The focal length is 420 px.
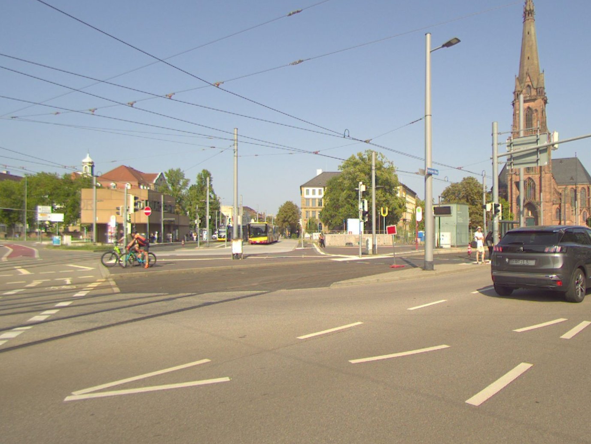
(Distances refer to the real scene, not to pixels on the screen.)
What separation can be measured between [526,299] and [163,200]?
220 feet

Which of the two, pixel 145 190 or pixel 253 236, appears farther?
pixel 145 190

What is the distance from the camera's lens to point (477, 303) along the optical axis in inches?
349

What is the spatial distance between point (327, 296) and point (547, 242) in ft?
17.0

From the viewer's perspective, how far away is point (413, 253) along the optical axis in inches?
1194

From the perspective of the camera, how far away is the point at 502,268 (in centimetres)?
839

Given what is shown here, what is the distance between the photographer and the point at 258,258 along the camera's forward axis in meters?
24.7

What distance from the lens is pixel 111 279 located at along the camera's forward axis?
15.5 metres

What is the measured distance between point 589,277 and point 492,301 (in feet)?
7.37

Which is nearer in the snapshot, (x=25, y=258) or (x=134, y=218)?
(x=25, y=258)

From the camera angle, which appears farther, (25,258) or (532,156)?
(25,258)

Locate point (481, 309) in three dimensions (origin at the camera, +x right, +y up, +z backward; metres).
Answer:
(3.64, -1.65, -7.94)

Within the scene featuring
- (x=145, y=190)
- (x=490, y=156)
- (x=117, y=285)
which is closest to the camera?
(x=117, y=285)

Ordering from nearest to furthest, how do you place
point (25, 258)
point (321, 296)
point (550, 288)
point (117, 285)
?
point (550, 288), point (321, 296), point (117, 285), point (25, 258)

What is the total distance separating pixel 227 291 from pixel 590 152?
39124mm

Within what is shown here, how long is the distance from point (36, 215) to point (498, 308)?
270 ft

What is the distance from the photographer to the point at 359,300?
9.77m

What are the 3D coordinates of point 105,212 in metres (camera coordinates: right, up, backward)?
(-26.56, 1.20, -62.90)

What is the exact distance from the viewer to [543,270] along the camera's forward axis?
7.80 meters

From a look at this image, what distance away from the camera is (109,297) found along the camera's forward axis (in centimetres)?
1110

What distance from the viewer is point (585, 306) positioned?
791 cm

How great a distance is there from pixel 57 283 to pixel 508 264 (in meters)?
13.5

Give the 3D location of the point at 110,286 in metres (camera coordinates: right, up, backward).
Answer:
(-5.57, -1.88, -13.53)
